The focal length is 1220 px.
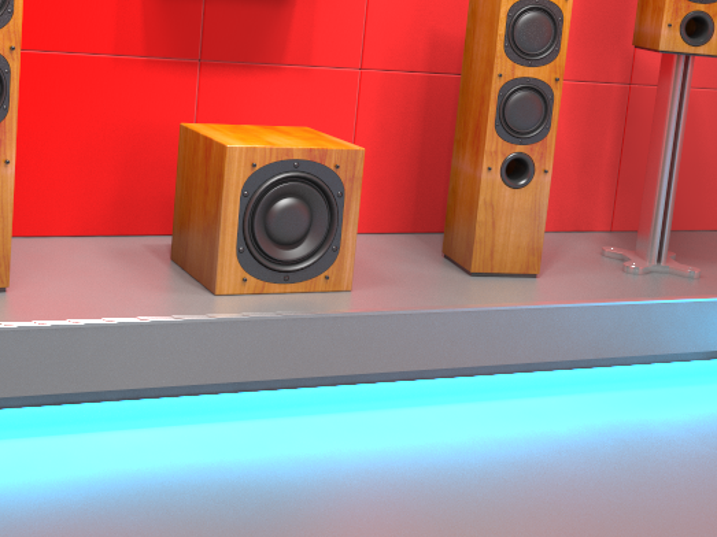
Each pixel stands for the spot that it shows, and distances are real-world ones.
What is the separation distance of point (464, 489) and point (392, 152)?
1.39 m

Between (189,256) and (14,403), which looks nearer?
(14,403)

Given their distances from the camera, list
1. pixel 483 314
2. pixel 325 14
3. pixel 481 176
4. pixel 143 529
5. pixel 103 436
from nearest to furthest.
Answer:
pixel 143 529 → pixel 103 436 → pixel 483 314 → pixel 481 176 → pixel 325 14

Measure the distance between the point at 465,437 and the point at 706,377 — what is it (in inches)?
38.4

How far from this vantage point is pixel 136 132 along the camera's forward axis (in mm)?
3311

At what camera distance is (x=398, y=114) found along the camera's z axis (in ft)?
12.0

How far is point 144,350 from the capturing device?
263cm

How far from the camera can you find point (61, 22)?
3144 millimetres

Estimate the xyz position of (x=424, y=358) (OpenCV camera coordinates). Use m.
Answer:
(0.16, 0.21, 2.96)

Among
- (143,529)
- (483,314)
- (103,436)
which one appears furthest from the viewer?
(483,314)

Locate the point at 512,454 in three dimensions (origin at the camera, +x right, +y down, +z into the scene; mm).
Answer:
(343, 413, 2762)

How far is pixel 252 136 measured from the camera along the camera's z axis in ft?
9.72

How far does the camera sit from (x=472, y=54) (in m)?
3.31

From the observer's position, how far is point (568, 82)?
3.90m

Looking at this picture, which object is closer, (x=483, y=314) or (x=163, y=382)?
(x=163, y=382)

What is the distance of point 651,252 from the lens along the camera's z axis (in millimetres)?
3580

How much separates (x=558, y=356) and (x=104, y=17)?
149cm

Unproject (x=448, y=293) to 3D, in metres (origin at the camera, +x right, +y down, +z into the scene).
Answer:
(0.23, 0.06, 3.10)

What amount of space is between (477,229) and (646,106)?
1.11 meters

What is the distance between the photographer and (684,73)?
347 centimetres

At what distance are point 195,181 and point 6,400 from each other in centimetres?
68

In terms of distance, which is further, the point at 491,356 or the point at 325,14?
the point at 325,14

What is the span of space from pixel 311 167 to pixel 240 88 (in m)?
0.63
